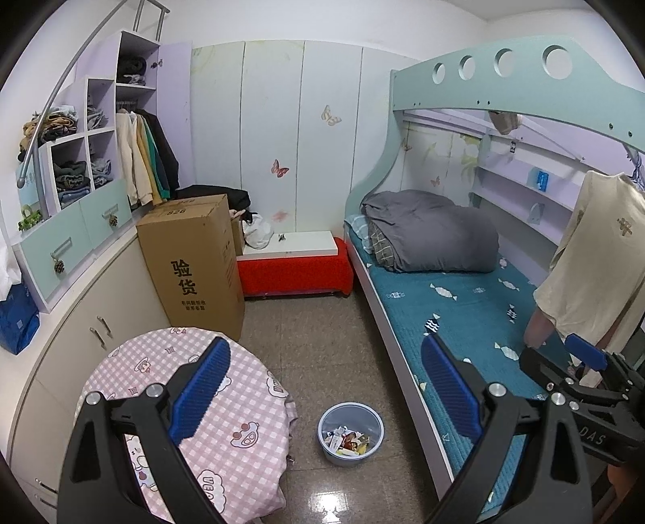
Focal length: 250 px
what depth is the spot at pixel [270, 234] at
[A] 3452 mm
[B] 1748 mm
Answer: B
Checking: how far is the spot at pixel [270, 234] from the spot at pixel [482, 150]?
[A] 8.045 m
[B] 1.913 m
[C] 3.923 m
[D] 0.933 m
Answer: B
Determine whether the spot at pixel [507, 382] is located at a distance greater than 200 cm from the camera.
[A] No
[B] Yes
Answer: A
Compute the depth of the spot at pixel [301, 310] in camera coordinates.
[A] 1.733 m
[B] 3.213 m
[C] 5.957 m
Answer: A
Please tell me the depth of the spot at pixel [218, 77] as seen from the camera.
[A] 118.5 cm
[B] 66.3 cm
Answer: A
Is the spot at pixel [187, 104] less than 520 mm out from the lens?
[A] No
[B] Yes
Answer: A
